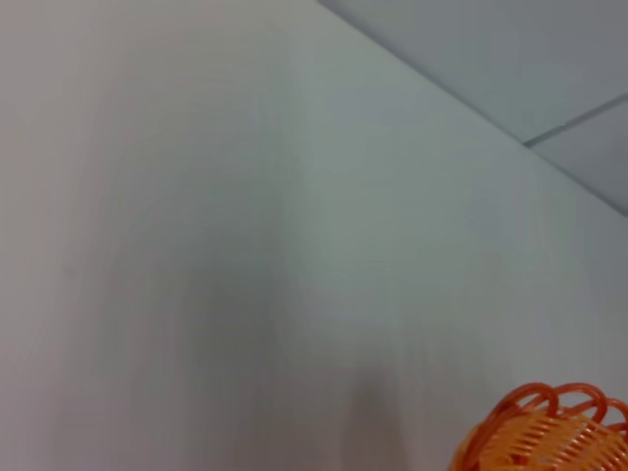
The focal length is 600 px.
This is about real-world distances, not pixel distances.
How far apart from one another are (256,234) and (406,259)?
0.378ft

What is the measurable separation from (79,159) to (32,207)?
0.094 feet

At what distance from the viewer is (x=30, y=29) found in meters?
0.23

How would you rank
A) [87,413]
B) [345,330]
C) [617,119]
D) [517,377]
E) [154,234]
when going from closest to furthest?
[87,413] < [154,234] < [345,330] < [517,377] < [617,119]

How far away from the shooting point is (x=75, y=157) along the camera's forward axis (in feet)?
0.74

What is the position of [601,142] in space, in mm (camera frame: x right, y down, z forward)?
(268, -87, 550)

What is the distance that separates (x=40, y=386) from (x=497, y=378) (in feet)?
0.92

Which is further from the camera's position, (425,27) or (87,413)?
(425,27)

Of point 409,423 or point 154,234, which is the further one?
point 409,423

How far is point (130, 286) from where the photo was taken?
8.71 inches

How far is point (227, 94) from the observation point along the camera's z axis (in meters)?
0.30

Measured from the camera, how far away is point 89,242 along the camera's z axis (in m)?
0.22

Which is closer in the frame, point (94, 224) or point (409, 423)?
point (94, 224)

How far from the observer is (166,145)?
0.26 metres

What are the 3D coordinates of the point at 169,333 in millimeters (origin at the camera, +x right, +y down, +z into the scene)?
(-52, 36, 226)

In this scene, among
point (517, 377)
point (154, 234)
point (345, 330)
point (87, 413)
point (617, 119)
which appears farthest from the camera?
point (617, 119)

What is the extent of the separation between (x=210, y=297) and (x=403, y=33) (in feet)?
0.89

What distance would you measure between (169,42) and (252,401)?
0.17m

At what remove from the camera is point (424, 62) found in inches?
17.72

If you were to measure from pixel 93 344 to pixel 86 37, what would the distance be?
12.9 cm

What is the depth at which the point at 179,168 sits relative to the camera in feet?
0.85

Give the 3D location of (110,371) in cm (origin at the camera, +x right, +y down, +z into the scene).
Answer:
(-6.7, 4.5, 20.5)

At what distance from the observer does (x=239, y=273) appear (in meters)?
0.26
